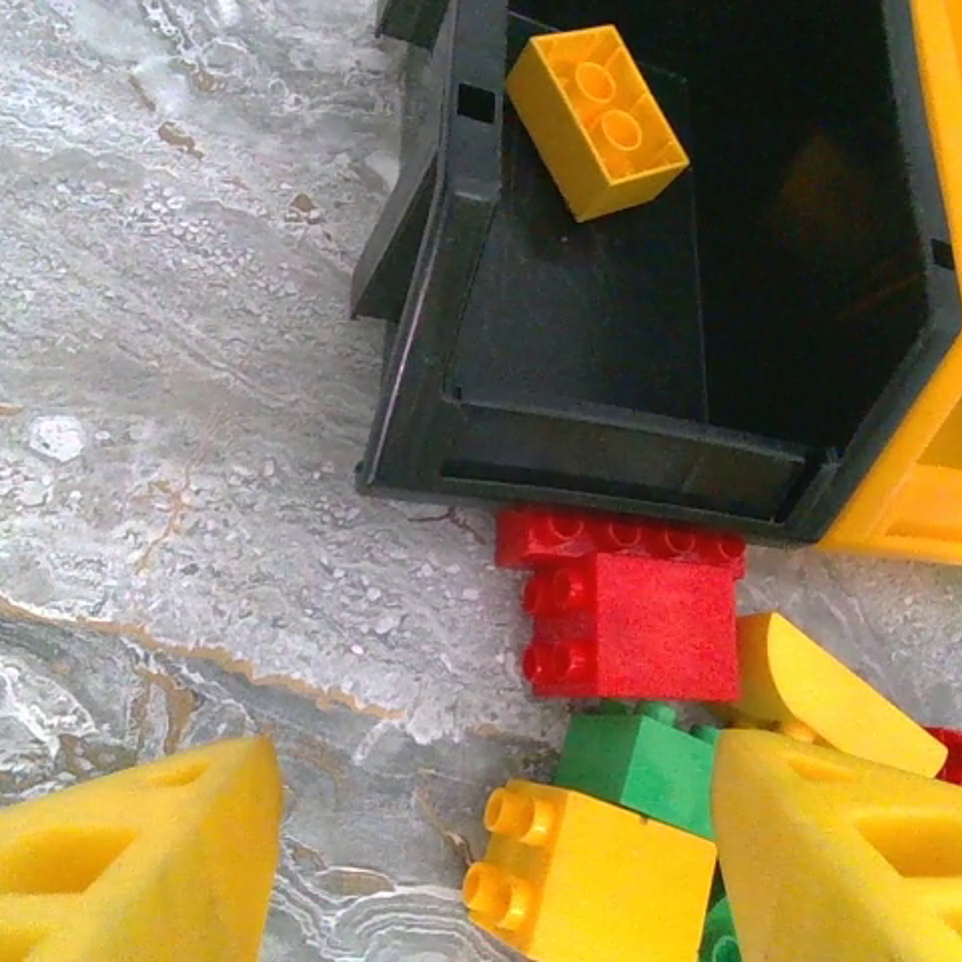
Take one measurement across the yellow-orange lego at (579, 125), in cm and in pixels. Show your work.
True size ≈ 3.7 cm
Edges: (537, 149), (647, 88)
Size in the image = √((647 − 537)² + (149 − 88)²) = 126 px
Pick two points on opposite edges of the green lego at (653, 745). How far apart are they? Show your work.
True size ≈ 2.4 cm
Edges: (631, 808), (668, 706)
Size in the image = √((668 − 631)² + (808 − 706)²) = 109 px
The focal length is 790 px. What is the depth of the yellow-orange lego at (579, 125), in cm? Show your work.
Depth = focal length × true size / size in the image = 790 × 3.7 / 126 = 23.2 cm
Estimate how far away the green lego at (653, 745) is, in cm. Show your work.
Depth = focal length × true size / size in the image = 790 × 2.4 / 109 = 17.4 cm
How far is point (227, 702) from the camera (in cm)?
16.8
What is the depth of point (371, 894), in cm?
17.0
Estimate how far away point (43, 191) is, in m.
0.180
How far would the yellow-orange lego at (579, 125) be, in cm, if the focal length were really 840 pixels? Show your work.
Depth = focal length × true size / size in the image = 840 × 3.7 / 126 = 24.7 cm
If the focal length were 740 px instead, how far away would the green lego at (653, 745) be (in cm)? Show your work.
Depth = focal length × true size / size in the image = 740 × 2.4 / 109 = 16.3 cm
